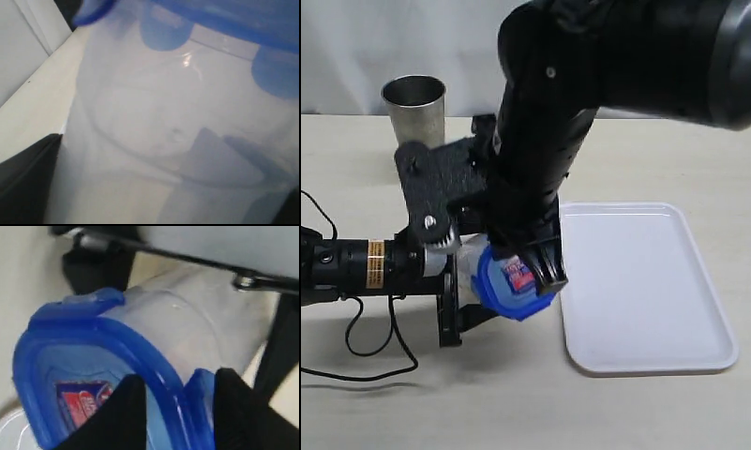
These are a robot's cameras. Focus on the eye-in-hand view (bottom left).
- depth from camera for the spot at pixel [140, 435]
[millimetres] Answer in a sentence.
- The spot at pixel [140, 435] has a depth from the camera of 104 mm.
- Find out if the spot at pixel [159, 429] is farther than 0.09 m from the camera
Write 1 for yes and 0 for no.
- 1
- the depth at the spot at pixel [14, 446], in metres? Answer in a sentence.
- Relative to the camera, the spot at pixel [14, 446] sits at a depth of 0.288 m.
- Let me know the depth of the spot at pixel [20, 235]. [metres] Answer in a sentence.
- The spot at pixel [20, 235] appears at a camera distance of 0.252 m.
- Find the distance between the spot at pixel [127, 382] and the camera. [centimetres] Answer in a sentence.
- The depth of the spot at pixel [127, 382] is 10.6 cm.
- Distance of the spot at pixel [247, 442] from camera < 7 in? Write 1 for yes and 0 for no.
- 1
